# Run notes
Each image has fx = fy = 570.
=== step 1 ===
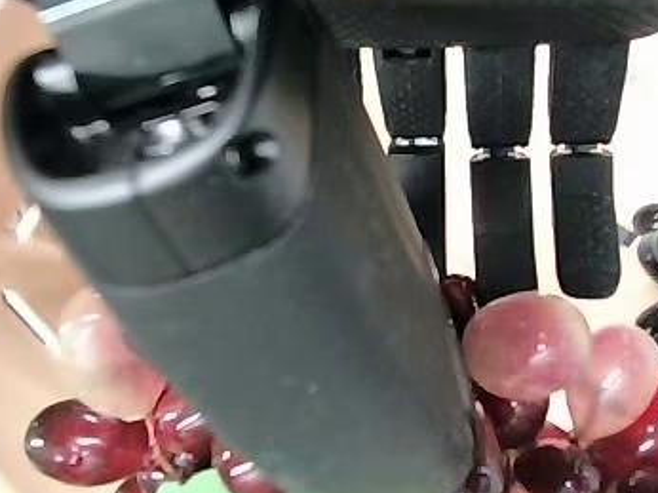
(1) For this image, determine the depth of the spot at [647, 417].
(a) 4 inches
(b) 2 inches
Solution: (a) 4 inches
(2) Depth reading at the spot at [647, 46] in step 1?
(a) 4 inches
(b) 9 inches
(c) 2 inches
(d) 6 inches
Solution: (b) 9 inches
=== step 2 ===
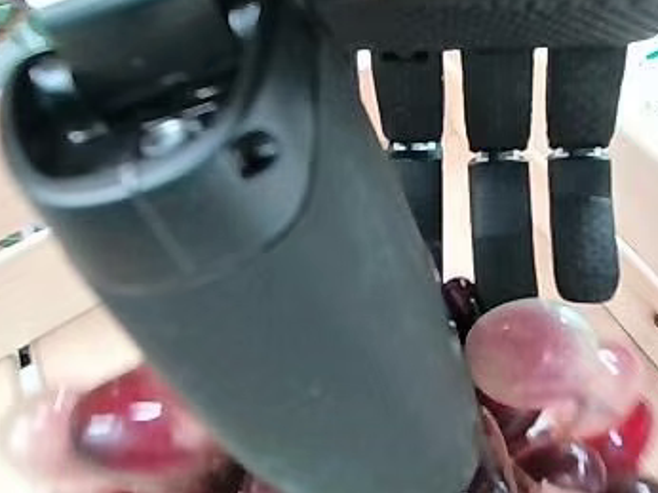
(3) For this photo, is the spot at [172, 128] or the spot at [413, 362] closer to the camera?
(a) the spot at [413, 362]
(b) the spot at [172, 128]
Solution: (b) the spot at [172, 128]
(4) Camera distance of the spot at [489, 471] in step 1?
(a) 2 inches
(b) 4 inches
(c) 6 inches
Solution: (b) 4 inches
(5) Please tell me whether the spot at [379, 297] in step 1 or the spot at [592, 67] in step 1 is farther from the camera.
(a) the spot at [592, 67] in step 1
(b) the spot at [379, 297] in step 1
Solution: (a) the spot at [592, 67] in step 1
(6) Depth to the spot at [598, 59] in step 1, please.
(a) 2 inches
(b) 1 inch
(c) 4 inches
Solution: (c) 4 inches
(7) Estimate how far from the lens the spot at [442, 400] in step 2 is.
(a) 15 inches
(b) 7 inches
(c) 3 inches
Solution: (c) 3 inches
